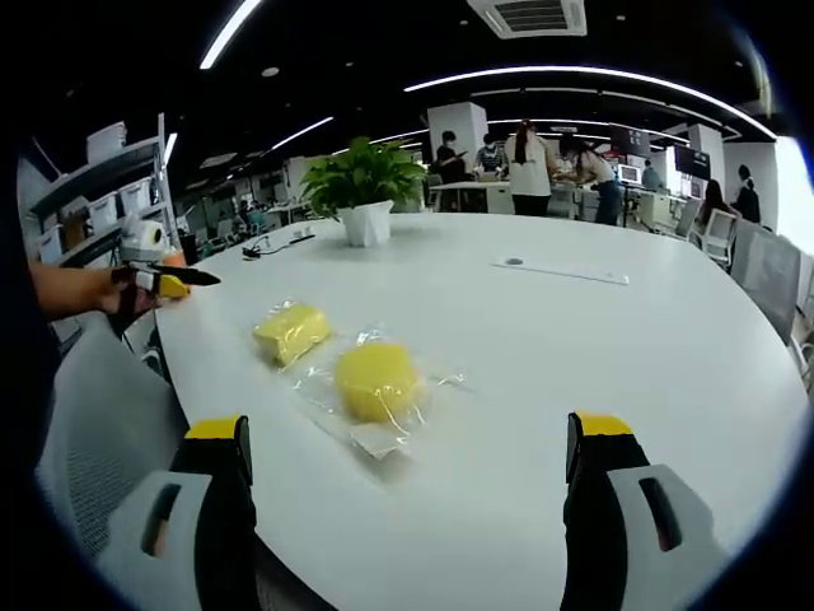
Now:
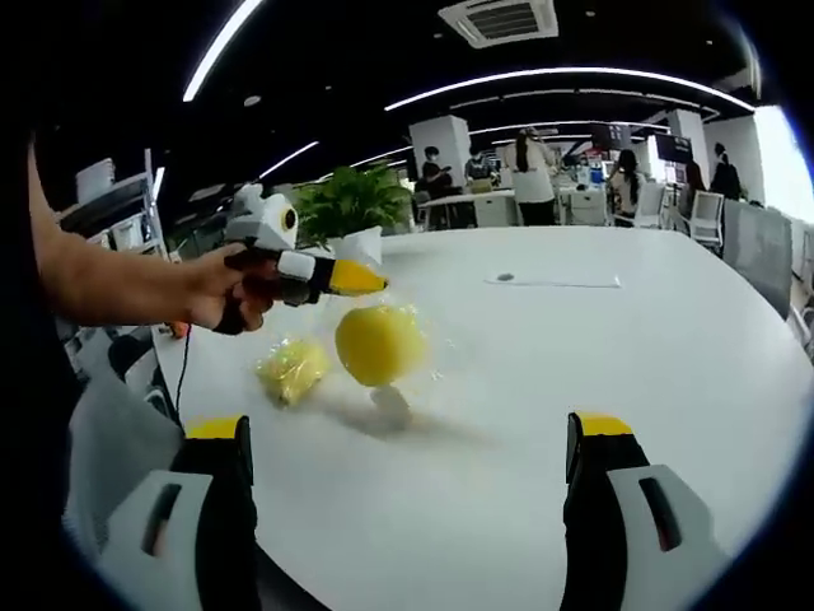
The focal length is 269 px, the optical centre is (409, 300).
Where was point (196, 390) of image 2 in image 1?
[191, 350]
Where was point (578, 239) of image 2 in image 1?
[588, 235]
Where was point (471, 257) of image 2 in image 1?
[480, 240]
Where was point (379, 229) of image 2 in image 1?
[390, 204]
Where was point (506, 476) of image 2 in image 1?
[504, 458]
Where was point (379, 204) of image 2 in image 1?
[393, 178]
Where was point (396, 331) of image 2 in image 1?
moved
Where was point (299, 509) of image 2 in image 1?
[284, 477]
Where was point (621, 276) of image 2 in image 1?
[629, 275]
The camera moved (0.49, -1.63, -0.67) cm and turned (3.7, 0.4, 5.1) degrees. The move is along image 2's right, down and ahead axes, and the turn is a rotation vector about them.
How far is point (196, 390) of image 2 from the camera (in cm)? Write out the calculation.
In image 1: (191, 350)
Lens distortion: too large to triangulate
Depth ≈ 37.1 cm
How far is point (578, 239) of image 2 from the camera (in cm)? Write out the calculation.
In image 1: (588, 235)
Lens distortion: too large to triangulate
Depth ≈ 70.1 cm
